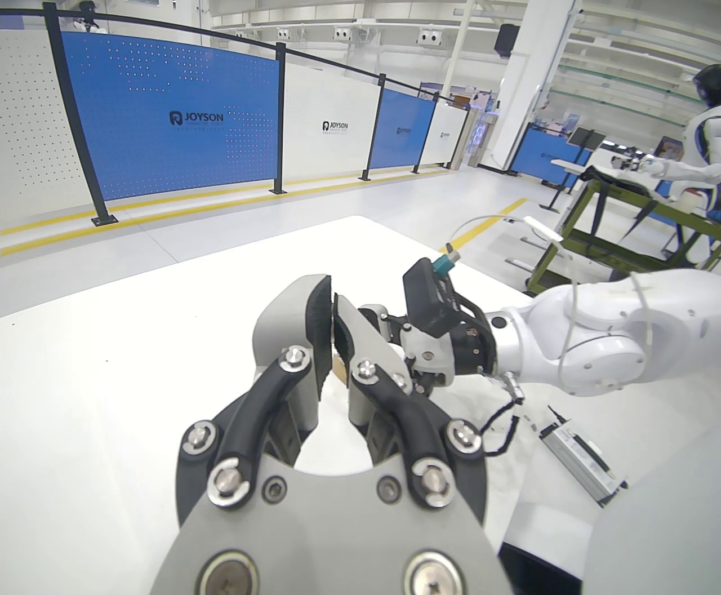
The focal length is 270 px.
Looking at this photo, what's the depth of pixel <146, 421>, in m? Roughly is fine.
0.27 meters
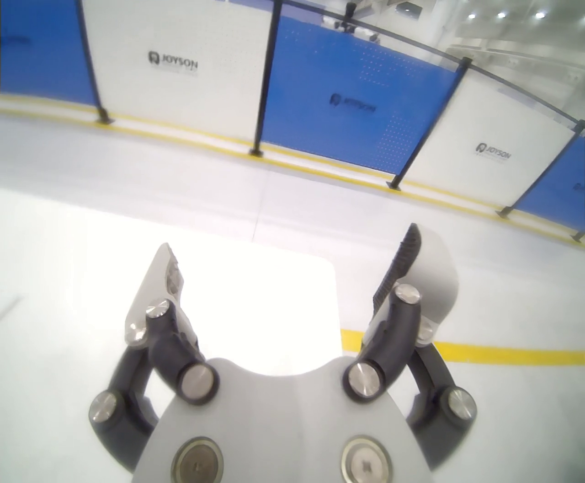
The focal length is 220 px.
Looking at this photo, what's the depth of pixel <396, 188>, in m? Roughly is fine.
2.16 meters
